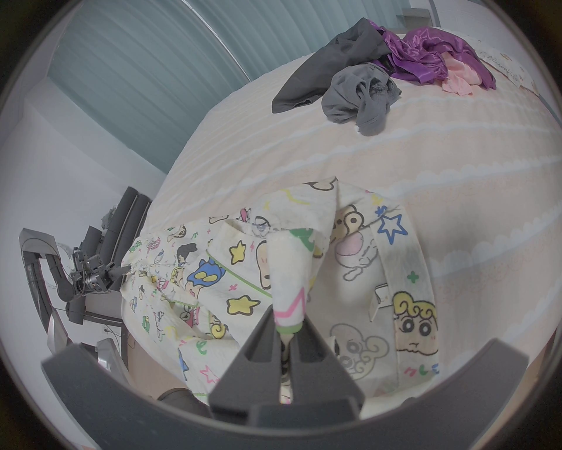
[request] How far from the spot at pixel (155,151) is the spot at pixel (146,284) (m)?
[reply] Roughly 2.176 meters
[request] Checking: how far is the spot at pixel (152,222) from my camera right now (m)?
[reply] Roughly 0.430 meters
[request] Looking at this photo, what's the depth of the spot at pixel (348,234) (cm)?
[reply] Roughly 12.2 centimeters
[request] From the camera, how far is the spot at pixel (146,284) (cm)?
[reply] Roughly 22.2 centimeters
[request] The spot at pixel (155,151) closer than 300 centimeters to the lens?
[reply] Yes
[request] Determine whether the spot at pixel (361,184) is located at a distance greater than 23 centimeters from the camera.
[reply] No
